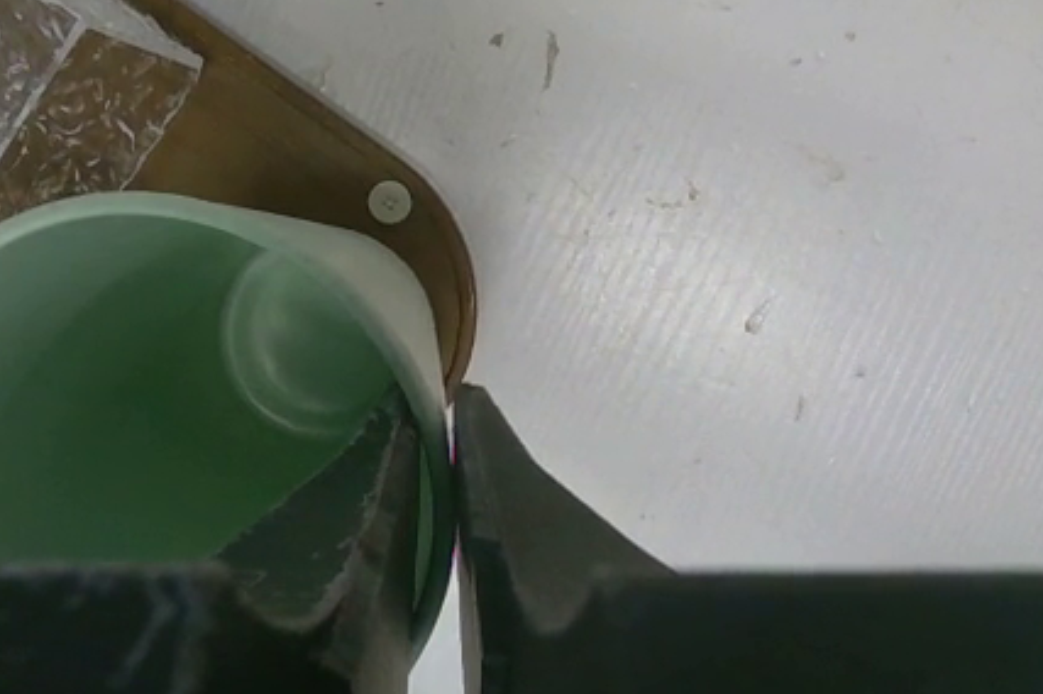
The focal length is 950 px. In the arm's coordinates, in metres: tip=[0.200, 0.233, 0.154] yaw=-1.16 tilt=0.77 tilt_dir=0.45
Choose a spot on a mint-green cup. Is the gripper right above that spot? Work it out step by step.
Mint-green cup: at (125, 372)
Spot straight below the gripper: (436, 407)
Error right in the picture: about -0.065 m
Error up in the picture: about -0.003 m
Picture right, in the arm's axes = (cos(yaw), sin(yaw)) = (cos(-1.16), sin(-1.16)) = (0.399, -0.917)
Picture up, in the arm's axes = (-sin(yaw), cos(yaw)) = (0.917, 0.399)
Move = error right * picture right + error up * picture up = -0.065 * (0.399, -0.917) + (-0.003) * (0.917, 0.399) = (-0.029, 0.058) m
New position = tip + move = (0.200, 0.233) + (-0.029, 0.058) = (0.171, 0.291) m
Distance to move = sqrt((-0.029)^2 + 0.058^2) = 0.065 m
Lined up (within 0.02 m)? 0.065 >= 0.02, so no
